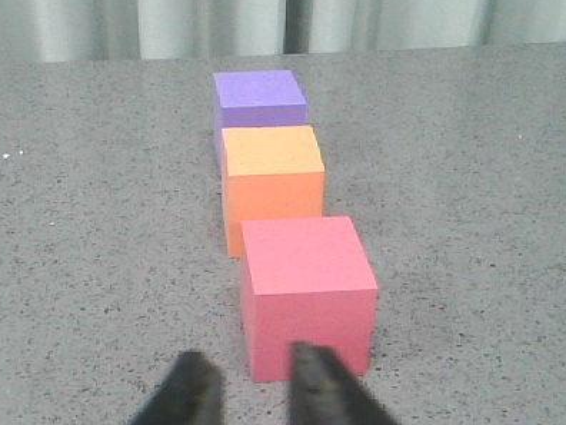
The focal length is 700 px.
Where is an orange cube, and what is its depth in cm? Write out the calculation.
Pixel: (272, 165)
Opposite edges: (223, 192), (323, 189)
Size in pixels = sqrt((323 - 223)^2 + (192 - 189)^2) = 100 px
Actual size: about 6.0 cm
Depth = focal length * actual size / size in pixels = 700 * 6.0 / 100 = 42.0 cm
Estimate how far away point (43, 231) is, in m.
0.461
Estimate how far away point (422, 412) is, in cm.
34.7
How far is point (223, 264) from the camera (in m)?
0.437
